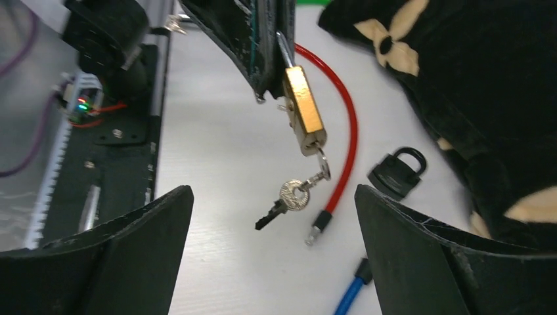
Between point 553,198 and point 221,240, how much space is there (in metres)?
0.36

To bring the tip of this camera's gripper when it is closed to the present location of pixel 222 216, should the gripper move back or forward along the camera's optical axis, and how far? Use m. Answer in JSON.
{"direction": "forward", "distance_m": 0.203}

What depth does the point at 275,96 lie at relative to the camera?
0.14 metres

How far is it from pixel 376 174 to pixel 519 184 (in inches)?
6.04

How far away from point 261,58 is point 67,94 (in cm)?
41.8

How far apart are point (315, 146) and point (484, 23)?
37.4 cm

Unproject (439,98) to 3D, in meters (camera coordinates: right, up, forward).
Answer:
(0.228, 0.085, 0.397)

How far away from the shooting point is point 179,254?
0.417 ft

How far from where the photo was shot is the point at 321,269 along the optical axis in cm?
33.2

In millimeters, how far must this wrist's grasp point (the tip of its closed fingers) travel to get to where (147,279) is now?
72

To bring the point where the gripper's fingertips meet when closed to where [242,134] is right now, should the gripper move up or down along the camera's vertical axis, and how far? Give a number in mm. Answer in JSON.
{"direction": "up", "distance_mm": 52}

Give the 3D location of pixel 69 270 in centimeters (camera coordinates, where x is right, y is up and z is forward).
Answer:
(-4.5, -2.4, 6.0)

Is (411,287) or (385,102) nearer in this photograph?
(411,287)

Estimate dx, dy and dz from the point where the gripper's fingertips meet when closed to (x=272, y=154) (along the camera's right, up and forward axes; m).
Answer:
(-0.005, 0.022, 0.253)

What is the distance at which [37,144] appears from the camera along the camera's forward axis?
0.37 meters

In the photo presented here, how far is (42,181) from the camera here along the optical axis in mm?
348

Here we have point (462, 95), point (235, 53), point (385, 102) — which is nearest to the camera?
point (235, 53)

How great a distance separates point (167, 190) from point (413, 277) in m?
0.33

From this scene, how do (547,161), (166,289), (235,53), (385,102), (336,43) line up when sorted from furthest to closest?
1. (336,43)
2. (385,102)
3. (547,161)
4. (235,53)
5. (166,289)

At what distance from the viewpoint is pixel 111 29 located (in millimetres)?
306

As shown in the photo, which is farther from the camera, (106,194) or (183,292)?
(106,194)

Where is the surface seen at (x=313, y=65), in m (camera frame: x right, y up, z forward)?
(0.065, 0.165, 0.501)

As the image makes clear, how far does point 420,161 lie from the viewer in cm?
32.4

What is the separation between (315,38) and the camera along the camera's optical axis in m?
0.54

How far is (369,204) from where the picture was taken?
0.13 meters

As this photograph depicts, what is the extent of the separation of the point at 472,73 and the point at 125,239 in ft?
1.41

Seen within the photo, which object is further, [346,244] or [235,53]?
[346,244]
